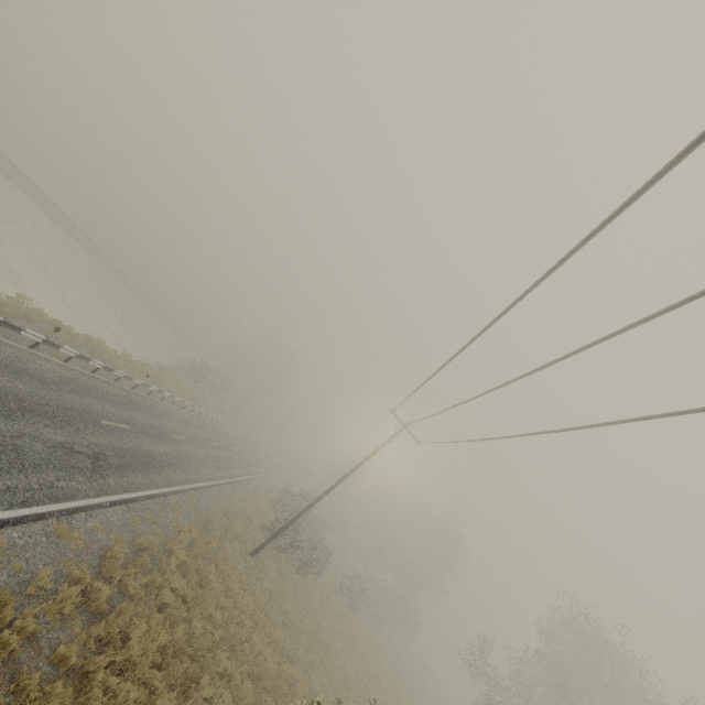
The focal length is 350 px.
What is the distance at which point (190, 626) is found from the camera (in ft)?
38.2

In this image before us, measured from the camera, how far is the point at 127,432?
1661cm

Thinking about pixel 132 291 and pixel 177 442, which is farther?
pixel 132 291

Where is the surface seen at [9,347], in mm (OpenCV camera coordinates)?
(-12685, -183, 13031)

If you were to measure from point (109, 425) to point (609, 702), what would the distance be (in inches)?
1126

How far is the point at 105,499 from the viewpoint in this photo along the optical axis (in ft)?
38.7

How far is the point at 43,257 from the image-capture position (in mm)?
28000

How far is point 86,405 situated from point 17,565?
862 centimetres

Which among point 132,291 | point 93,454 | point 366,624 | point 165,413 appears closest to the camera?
point 93,454

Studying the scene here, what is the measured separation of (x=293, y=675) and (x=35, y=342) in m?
18.1

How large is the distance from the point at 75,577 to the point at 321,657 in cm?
1535

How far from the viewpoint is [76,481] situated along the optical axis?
36.3 ft

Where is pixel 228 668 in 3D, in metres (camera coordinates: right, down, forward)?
(-4.04, 10.28, 11.48)

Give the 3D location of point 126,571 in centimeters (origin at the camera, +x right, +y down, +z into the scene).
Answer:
(-647, 625, 1007)

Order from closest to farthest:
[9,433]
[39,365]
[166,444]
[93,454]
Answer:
[9,433] < [93,454] < [39,365] < [166,444]

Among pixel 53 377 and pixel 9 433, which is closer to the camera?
pixel 9 433

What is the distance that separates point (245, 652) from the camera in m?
13.0

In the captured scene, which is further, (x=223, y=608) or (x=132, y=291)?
(x=132, y=291)

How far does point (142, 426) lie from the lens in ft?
61.6

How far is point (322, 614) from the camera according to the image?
24.3 metres
